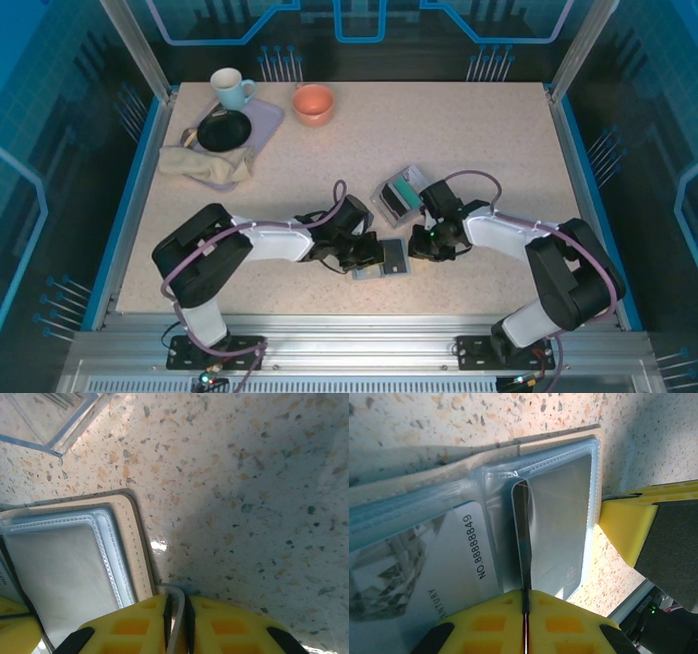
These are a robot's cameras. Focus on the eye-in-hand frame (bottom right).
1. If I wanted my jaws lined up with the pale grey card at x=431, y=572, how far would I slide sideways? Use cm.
Left 2.7 centimetres
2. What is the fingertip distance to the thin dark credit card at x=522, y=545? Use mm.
28 millimetres
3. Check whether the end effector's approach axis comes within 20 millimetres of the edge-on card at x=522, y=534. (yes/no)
No
